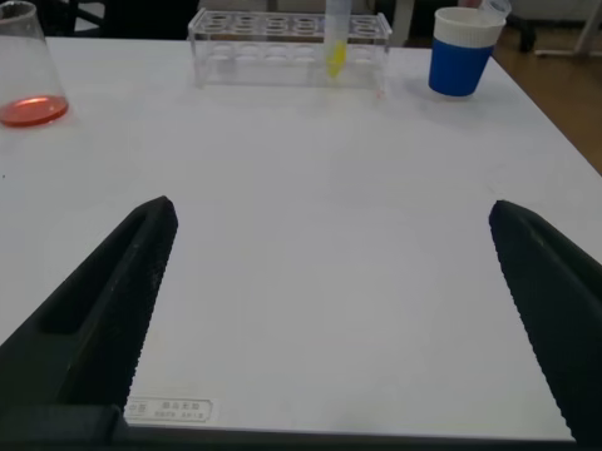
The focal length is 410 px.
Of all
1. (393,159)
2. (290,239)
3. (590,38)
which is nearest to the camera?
(290,239)

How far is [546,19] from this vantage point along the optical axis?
3151 millimetres

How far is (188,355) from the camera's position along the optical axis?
0.804 feet

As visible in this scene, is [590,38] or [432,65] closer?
[432,65]

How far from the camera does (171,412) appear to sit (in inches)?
8.62

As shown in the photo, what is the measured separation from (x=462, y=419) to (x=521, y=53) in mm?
3108

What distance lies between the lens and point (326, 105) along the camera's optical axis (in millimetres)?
489

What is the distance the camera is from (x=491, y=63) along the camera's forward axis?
594 mm

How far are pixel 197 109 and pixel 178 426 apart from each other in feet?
1.180

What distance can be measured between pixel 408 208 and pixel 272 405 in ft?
0.664

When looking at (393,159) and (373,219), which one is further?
(393,159)

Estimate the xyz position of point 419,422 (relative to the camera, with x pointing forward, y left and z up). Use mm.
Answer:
(219, -65, -107)

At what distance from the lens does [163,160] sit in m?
0.397

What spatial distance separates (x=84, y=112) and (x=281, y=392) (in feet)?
1.324

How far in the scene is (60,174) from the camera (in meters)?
0.377

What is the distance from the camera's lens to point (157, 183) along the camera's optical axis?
14.60 inches

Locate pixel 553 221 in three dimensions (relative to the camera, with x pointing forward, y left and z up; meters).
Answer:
(0.343, -0.215, 0.004)

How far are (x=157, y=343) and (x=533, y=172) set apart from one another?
368 millimetres

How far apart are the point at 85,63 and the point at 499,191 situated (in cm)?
55.9

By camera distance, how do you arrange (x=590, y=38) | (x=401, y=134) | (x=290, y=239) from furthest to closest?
(x=590, y=38) > (x=401, y=134) > (x=290, y=239)

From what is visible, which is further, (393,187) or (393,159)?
(393,159)

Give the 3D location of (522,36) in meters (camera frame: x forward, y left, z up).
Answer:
(2.724, -1.492, 1.272)

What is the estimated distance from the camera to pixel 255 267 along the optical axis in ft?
0.981
